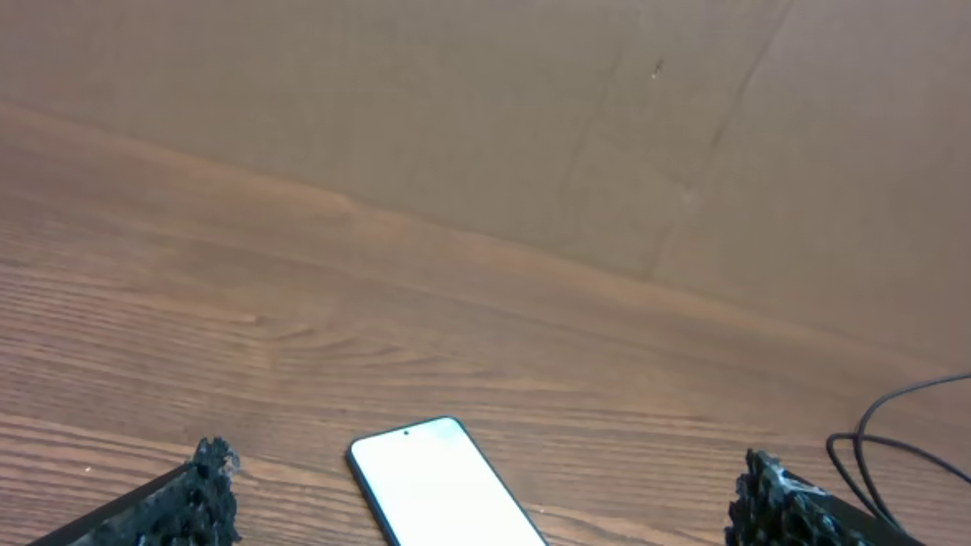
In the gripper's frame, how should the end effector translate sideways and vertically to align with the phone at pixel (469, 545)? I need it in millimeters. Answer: left: 11 mm and down: 162 mm
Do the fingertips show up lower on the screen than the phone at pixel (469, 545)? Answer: no
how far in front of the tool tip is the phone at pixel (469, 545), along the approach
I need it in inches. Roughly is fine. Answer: 5 in
